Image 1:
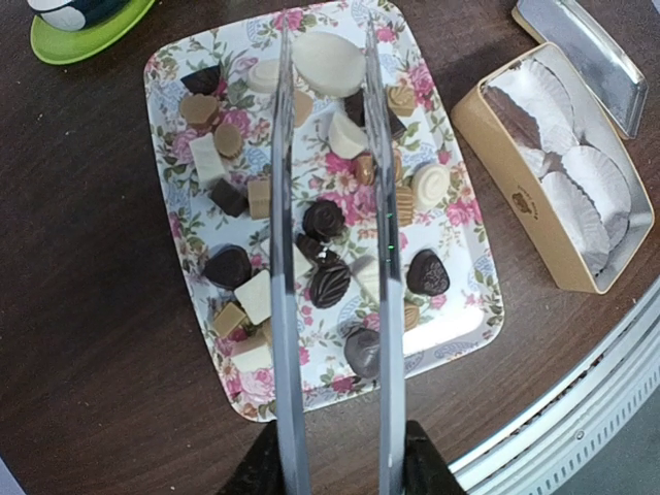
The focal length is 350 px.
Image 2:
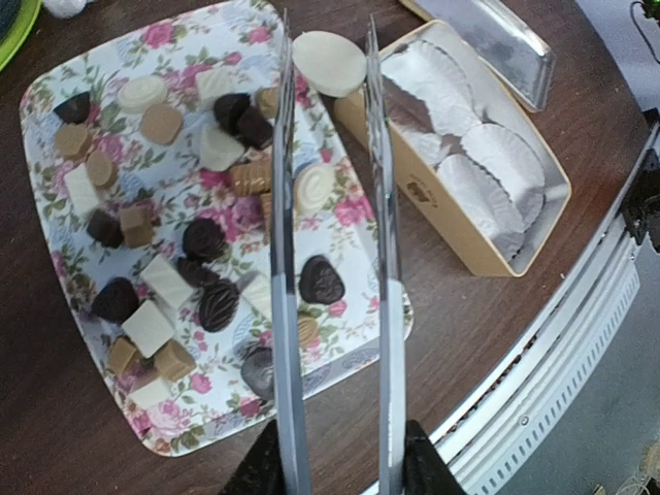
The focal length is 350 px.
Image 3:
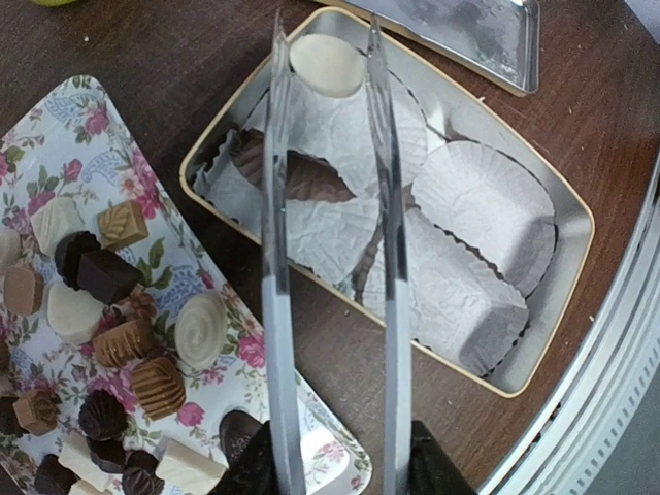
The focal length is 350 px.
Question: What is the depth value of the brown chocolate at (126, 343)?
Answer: about 14.2 cm

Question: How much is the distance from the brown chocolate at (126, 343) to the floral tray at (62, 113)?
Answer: about 14.5 cm

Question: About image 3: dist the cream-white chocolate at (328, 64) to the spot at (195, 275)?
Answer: about 12.0 cm

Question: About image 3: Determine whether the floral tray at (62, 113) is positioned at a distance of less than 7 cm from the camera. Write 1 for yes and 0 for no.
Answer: 0

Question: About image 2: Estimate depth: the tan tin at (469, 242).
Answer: about 24.3 cm

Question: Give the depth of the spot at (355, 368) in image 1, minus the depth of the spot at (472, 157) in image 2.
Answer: -5.6 cm

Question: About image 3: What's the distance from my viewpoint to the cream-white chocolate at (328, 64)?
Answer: about 11.6 cm

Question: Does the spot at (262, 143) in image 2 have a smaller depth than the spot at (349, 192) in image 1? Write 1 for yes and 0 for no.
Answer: 1

